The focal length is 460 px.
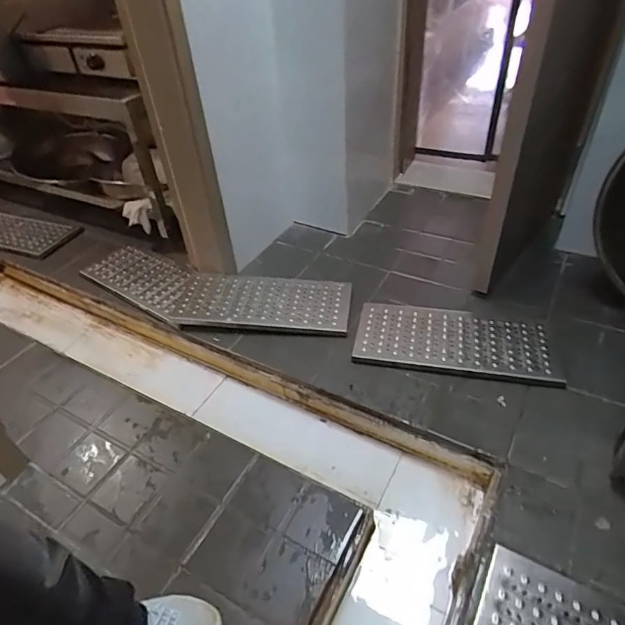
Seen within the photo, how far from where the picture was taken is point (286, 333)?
1413mm

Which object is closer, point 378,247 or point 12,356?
point 12,356

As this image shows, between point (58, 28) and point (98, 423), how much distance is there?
4.288 ft

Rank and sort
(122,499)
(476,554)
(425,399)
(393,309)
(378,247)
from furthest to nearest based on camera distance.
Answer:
1. (378,247)
2. (393,309)
3. (425,399)
4. (122,499)
5. (476,554)

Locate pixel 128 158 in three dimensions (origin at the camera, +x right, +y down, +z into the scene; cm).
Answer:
(-86.5, -72.4, 214.2)

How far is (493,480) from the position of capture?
1.05m

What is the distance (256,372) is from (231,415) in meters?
0.16

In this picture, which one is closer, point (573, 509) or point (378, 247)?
point (573, 509)

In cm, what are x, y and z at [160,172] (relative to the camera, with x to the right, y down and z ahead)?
(-54.3, -49.8, 162.1)

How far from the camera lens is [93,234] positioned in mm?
1921

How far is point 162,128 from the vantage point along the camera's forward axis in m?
1.38

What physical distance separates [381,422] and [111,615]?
70.7 centimetres

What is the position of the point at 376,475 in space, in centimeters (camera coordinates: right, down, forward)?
(16.3, 41.6, 116.3)

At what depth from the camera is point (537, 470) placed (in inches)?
40.33

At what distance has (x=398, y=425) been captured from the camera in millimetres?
1152

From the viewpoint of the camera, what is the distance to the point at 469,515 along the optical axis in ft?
3.51

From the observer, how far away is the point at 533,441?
1.07 metres

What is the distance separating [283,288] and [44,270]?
96.1 cm

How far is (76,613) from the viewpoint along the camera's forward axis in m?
0.63

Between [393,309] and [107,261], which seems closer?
[393,309]

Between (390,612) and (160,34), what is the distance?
1.50 meters

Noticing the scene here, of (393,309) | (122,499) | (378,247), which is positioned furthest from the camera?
(378,247)

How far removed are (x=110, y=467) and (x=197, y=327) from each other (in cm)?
49.3
